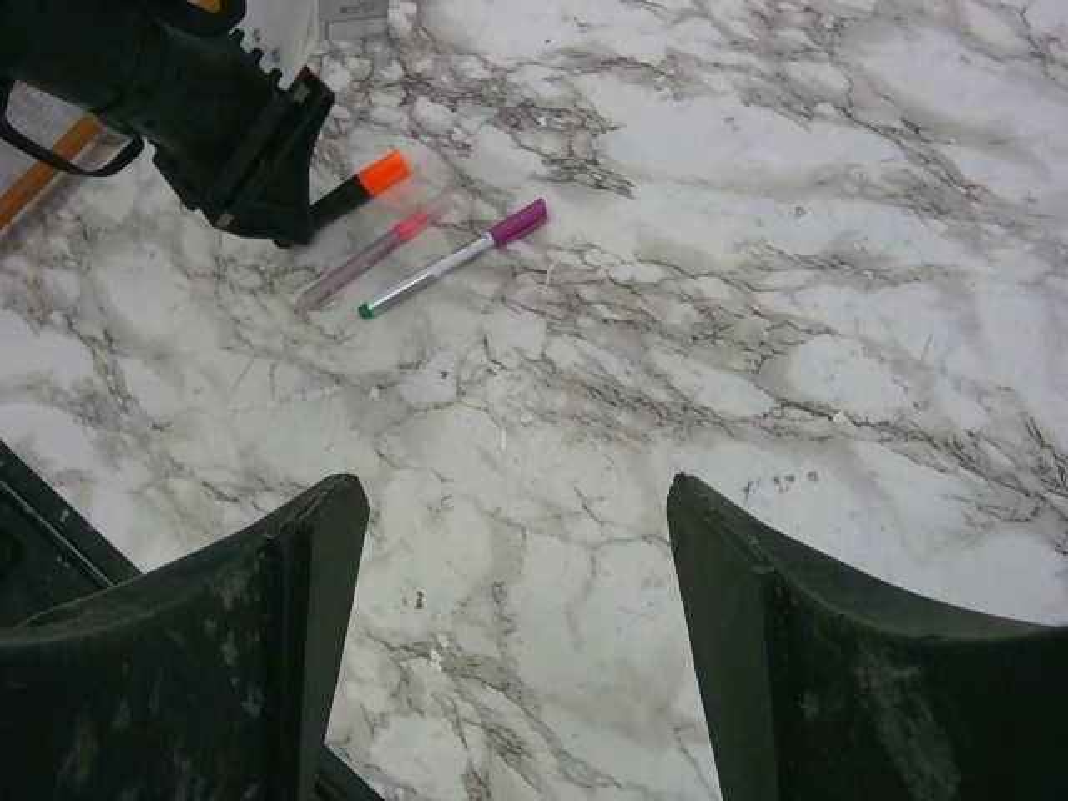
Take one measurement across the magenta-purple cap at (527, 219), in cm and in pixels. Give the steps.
Physical size ~ 3.9 cm
Opposite edges: (494, 239), (546, 208)
Size in the image = sqrt((546 - 494)**2 + (239 - 208)**2) = 61 px
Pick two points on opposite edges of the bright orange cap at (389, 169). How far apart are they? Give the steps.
Physical size ~ 3.2 cm
Opposite edges: (364, 185), (404, 161)
Size in the image = sqrt((404 - 364)**2 + (185 - 161)**2) = 47 px
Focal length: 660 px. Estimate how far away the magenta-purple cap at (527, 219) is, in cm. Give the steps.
Distance = focal length * physical size / size in the image = 660 * 3.9 / 61 = 42.2 cm
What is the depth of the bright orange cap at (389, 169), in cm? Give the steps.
Distance = focal length * physical size / size in the image = 660 * 3.2 / 47 = 44.9 cm
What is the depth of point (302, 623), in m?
0.11
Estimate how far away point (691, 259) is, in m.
0.41
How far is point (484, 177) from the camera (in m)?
0.45
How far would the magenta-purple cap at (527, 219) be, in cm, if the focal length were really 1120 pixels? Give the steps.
Distance = focal length * physical size / size in the image = 1120 * 3.9 / 61 = 71.6 cm
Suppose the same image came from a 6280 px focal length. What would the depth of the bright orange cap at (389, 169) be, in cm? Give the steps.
Distance = focal length * physical size / size in the image = 6280 * 3.2 / 47 = 427.6 cm
